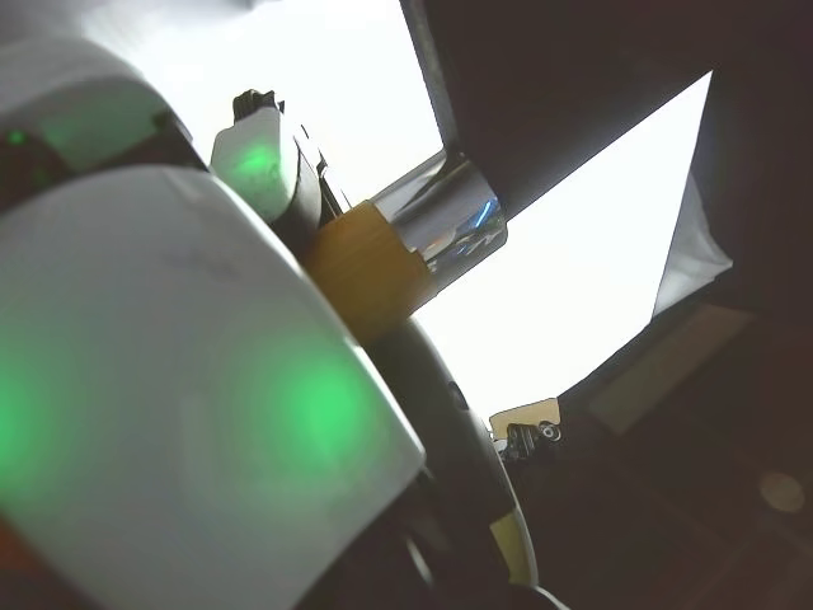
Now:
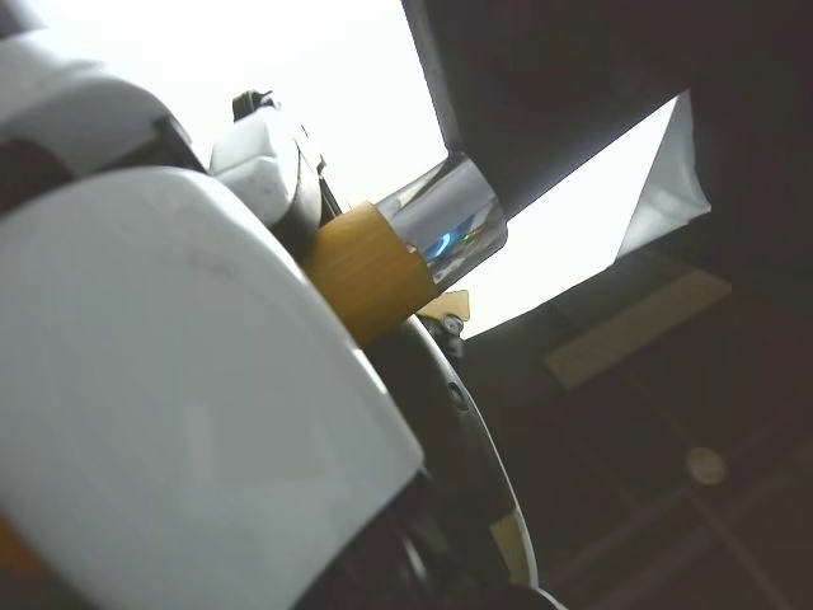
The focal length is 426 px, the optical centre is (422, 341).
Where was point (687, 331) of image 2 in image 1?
[726, 355]
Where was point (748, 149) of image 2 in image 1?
[756, 212]
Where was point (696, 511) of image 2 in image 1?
[786, 544]
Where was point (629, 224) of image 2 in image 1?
[659, 287]
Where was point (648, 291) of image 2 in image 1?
[677, 324]
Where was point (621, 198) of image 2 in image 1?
[650, 271]
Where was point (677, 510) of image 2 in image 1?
[764, 545]
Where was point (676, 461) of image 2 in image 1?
[748, 492]
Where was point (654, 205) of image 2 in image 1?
[680, 269]
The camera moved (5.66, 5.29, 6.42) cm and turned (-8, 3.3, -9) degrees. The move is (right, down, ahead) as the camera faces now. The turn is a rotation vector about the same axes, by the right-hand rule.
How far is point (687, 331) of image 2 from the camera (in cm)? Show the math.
Match in image 1: (726, 355)
Lens distortion: too large to triangulate
Depth ≈ 189.7 cm
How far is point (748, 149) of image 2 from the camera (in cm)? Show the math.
Match in image 1: (756, 212)
Lens distortion: too large to triangulate
Depth ≈ 51.1 cm
